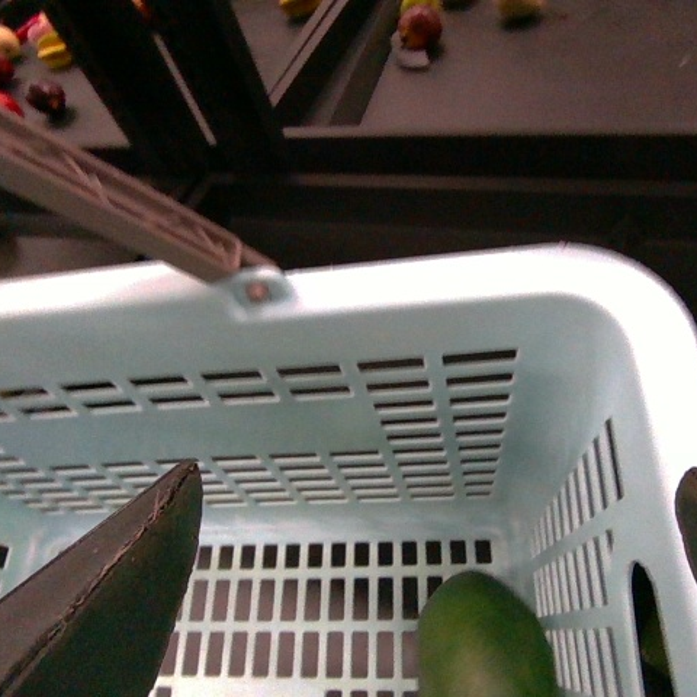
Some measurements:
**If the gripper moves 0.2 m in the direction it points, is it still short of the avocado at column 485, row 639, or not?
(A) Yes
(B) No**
B

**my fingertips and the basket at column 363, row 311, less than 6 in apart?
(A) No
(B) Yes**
B

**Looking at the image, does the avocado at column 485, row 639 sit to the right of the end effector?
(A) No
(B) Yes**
B

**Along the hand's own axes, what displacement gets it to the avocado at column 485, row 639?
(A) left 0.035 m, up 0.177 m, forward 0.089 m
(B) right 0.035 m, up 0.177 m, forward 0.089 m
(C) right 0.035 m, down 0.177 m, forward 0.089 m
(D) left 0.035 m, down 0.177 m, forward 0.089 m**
C

